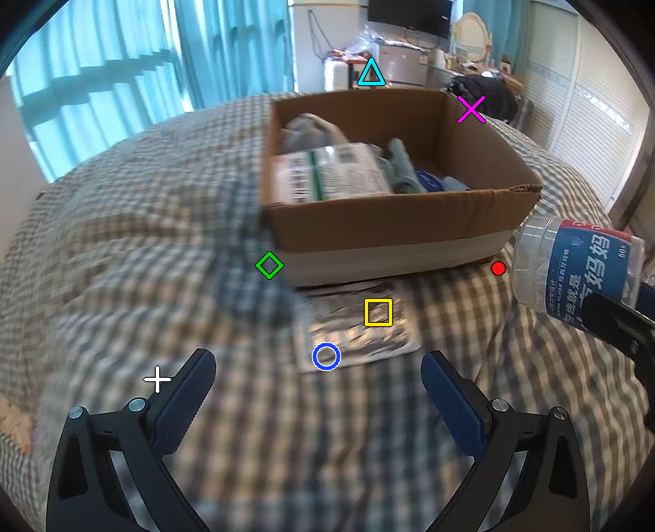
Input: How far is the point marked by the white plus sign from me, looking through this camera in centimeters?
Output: 11.4 cm, roughly.
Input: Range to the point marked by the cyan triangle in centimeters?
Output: The depth is 118.5 cm.
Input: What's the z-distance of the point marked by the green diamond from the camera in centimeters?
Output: Looks like 22.1 cm.
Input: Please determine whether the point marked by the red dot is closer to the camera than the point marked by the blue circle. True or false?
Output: False.
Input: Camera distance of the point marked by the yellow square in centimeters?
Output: It's roughly 18.6 cm from the lens.
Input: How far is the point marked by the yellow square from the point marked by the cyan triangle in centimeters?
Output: They're about 170.2 cm apart.
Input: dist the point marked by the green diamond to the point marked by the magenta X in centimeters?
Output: Best guess: 26.0 cm.
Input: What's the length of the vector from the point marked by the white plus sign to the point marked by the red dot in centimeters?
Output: Somewhere around 28.4 cm.
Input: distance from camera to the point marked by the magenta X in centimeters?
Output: That's 18.0 cm.
